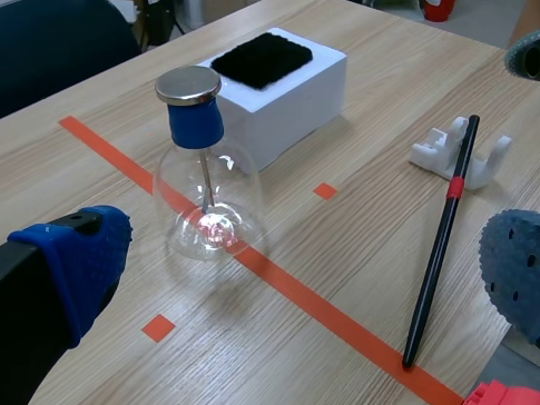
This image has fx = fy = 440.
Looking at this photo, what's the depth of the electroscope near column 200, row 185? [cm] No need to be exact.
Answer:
Approximately 35cm.
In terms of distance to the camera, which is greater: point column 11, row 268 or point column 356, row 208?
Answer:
point column 356, row 208
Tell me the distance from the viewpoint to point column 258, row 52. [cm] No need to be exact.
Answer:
About 49cm.
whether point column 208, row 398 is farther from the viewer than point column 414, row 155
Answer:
Nope.
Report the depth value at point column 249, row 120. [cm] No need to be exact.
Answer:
Close to 43cm.
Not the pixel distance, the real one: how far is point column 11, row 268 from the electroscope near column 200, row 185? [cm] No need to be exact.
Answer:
Somewhere around 27cm.
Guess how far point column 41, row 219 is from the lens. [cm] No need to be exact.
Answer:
Close to 43cm.
